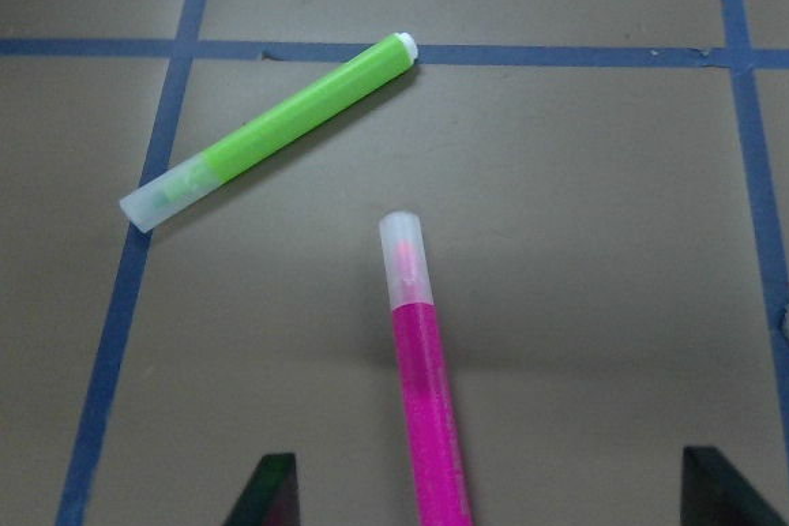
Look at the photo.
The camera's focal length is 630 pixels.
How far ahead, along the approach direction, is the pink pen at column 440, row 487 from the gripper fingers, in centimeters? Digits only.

3.6

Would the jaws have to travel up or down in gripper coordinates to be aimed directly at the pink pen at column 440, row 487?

down

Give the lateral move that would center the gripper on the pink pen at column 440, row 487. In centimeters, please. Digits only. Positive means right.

-1.1

